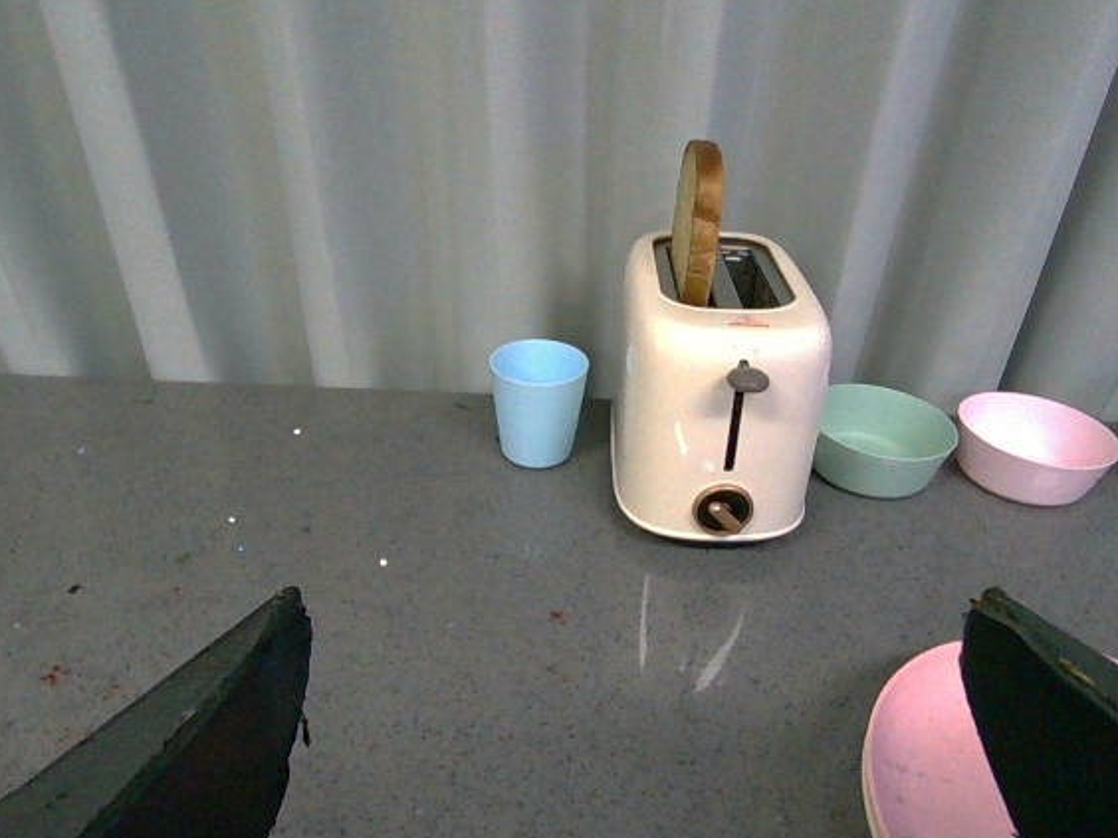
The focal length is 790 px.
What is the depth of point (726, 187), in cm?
66.5
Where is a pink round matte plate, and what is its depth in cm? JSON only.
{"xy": [912, 757], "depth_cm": 39.9}
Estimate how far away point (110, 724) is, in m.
0.072
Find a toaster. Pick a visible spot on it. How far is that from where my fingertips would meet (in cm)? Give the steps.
Where the fingertips would meet: pixel (631, 617), depth ≈ 10.2 cm
Toaster: pixel (724, 379), depth ≈ 48.4 cm
Ahead = object depth - fingertip depth = 48.4 - 10.2 = 38.2 cm
Right of the fingertips ≈ 9.0 cm
Down from the fingertips ≈ -6.5 cm
Distance = √(ahead² + right² + down²) = √(38.2² + 9.0² + (-6.5)²) = 39.8 cm
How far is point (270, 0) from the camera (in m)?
0.560
